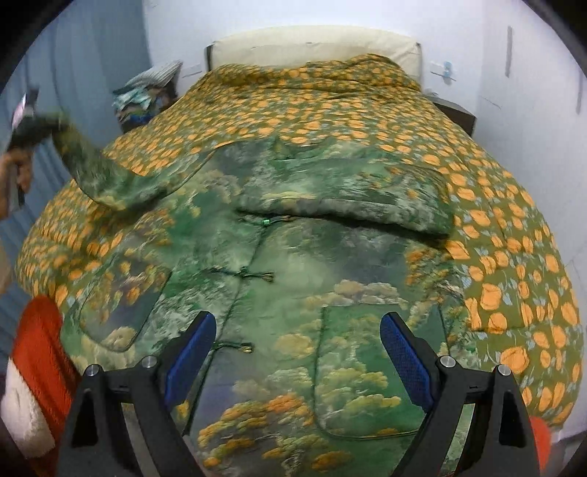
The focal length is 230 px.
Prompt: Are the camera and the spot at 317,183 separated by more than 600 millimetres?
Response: no

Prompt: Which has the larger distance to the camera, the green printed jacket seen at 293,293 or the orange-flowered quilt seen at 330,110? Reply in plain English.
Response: Between the green printed jacket seen at 293,293 and the orange-flowered quilt seen at 330,110, the more distant from the lens is the orange-flowered quilt.

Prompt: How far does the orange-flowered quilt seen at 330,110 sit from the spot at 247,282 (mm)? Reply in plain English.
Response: The straight-line distance between the spot at 247,282 and the orange-flowered quilt seen at 330,110 is 792 millimetres.

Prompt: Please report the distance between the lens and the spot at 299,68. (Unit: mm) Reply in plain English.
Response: The depth of the spot at 299,68 is 1000 millimetres.

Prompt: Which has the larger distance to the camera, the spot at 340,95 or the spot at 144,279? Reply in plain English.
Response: Comparing the spot at 340,95 with the spot at 144,279, the object at greater depth is the spot at 340,95.

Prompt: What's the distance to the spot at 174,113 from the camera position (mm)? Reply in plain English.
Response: The distance between the lens and the spot at 174,113 is 1070 millimetres.

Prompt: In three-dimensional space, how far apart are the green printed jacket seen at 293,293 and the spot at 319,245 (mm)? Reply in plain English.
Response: Measured point to point, the green printed jacket seen at 293,293 and the spot at 319,245 are 76 millimetres apart.

